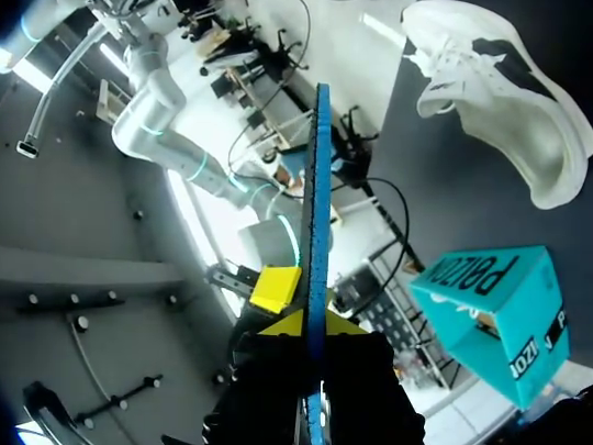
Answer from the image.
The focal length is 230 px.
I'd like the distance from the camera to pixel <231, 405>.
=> 0.06 m
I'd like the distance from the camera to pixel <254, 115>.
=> 3.38 m
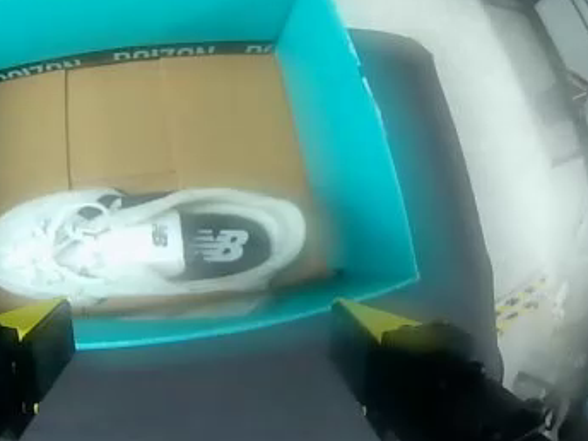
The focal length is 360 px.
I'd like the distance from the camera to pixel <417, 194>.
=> 0.45 m
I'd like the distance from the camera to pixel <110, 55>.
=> 0.33 m
